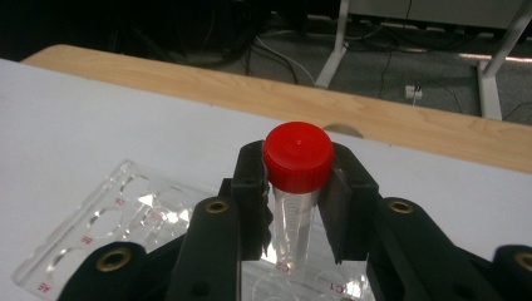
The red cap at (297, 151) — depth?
Its depth is about 6.7 centimetres.
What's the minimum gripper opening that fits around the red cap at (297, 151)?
About 1.7 centimetres.
